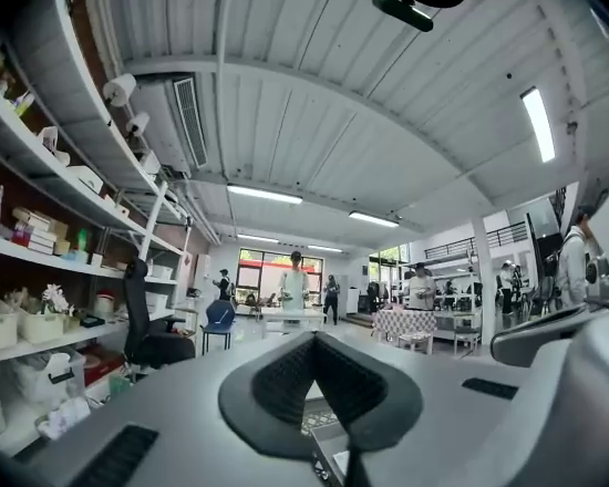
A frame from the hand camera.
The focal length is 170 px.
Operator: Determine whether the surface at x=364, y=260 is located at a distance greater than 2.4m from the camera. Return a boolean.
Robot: True
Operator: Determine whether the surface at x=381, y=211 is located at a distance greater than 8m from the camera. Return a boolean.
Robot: False
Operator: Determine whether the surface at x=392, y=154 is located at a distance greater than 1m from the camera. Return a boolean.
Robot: True
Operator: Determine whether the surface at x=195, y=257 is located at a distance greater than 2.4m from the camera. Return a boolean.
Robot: True
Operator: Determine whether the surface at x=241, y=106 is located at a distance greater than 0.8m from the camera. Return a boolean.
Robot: True
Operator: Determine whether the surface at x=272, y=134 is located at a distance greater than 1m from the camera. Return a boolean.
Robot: True
